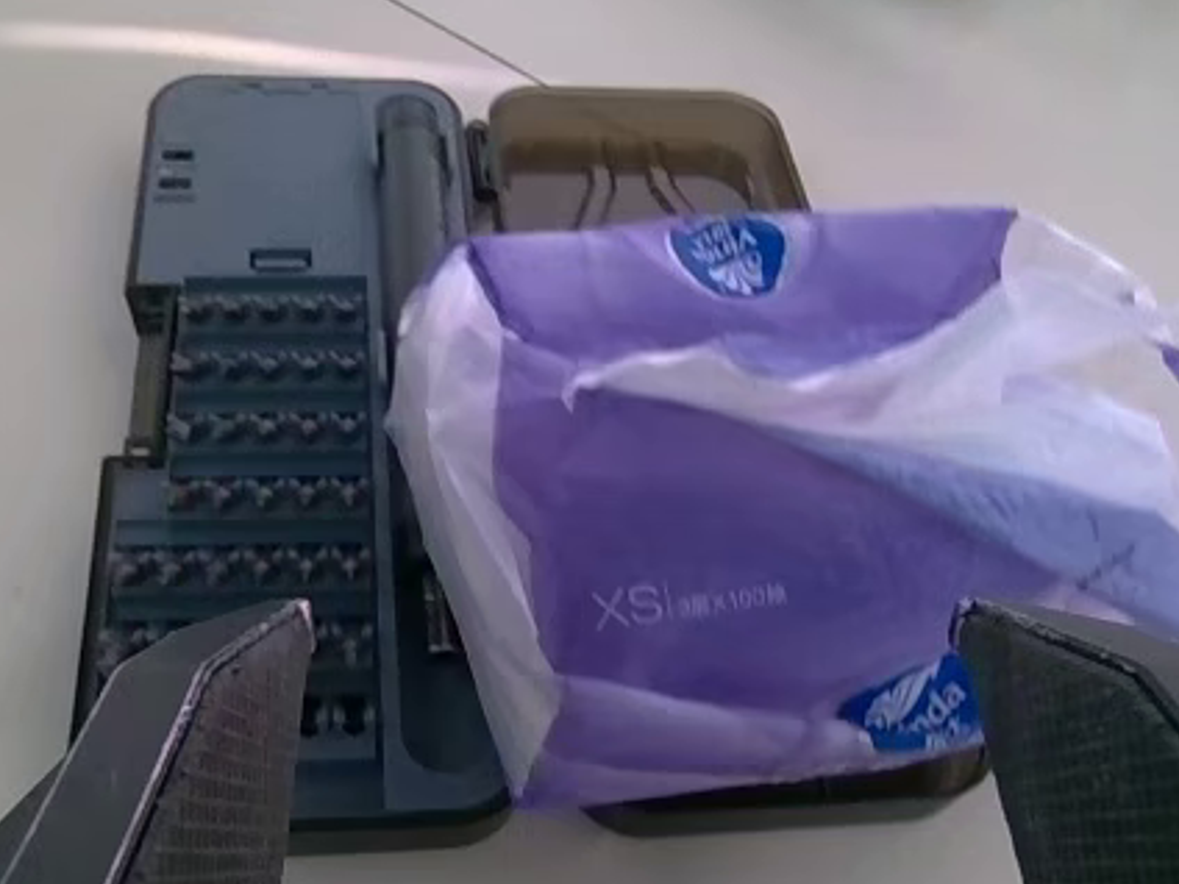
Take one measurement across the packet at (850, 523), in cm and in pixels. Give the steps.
True size ≈ 9.1 cm
Endpoints: (815, 212), (879, 767)
Apparent size = √((879 - 815)² + (767 - 212)²) = 559 px
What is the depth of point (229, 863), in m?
0.076
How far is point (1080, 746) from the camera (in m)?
0.081
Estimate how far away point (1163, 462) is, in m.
0.154
